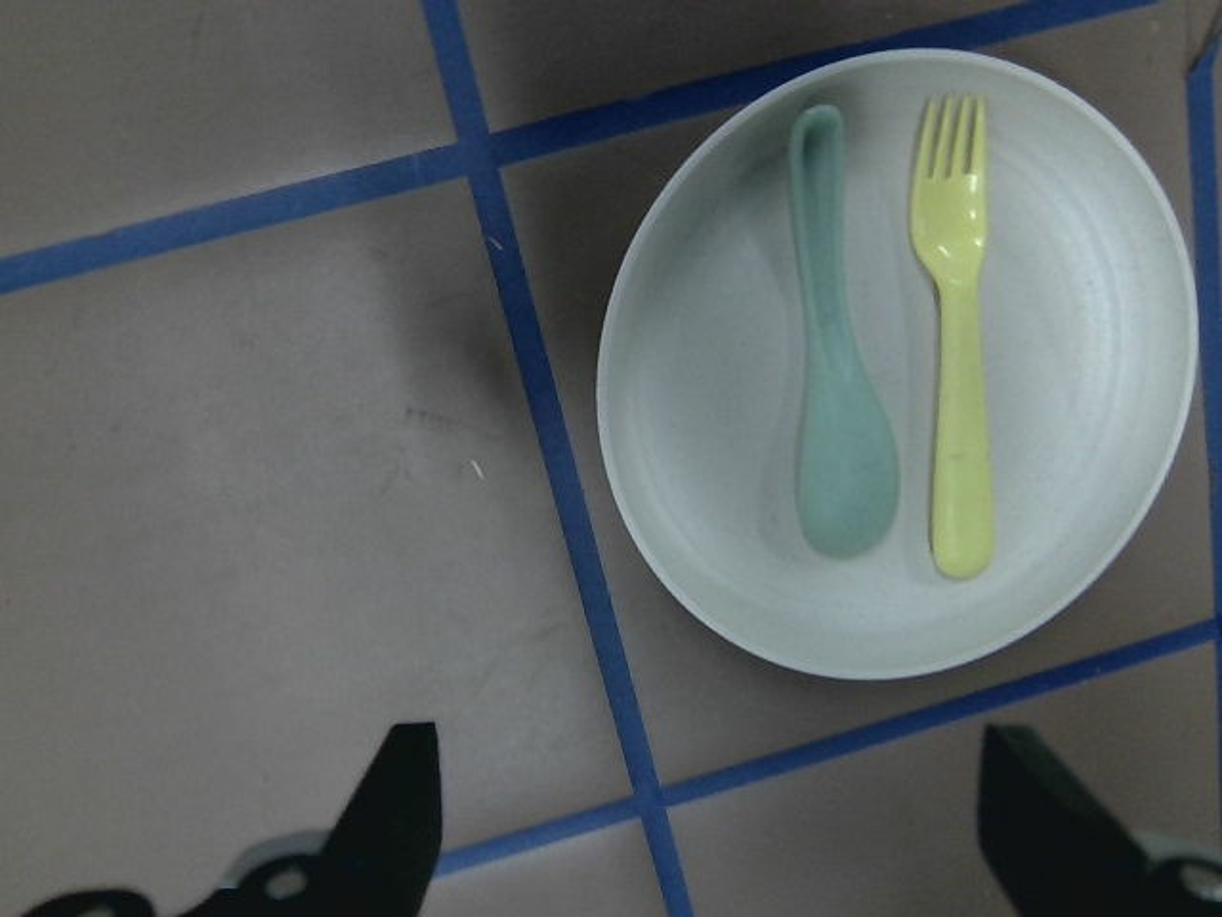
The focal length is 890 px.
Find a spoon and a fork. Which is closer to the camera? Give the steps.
Spoon: at (846, 444), depth ≈ 31.3 cm
Fork: at (948, 218), depth ≈ 28.3 cm
Compare the depths: 28.3 < 31.3
Answer: fork
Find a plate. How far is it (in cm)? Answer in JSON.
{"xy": [1089, 300], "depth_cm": 31.0}
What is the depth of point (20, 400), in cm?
27.8
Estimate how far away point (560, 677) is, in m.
0.331
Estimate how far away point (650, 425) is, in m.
0.307
